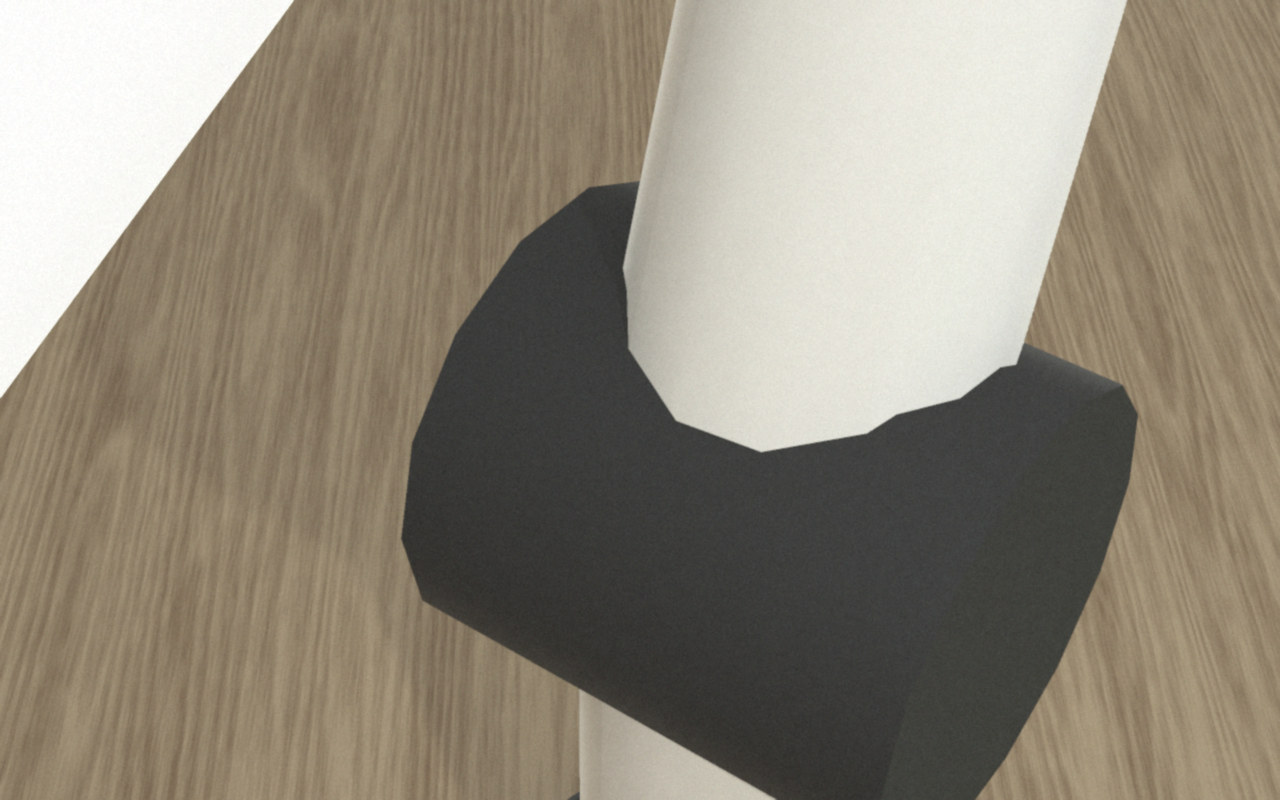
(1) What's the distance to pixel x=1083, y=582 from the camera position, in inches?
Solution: 18.0
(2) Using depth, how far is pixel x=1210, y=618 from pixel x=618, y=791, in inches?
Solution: 11.7
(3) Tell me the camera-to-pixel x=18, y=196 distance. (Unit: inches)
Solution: 5.6
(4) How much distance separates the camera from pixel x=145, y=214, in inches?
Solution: 33.5
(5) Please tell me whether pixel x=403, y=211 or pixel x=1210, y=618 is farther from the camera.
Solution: pixel x=403, y=211
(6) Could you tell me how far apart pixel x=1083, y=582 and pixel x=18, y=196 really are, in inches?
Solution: 13.7
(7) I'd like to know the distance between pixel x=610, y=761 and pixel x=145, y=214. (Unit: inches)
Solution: 18.0
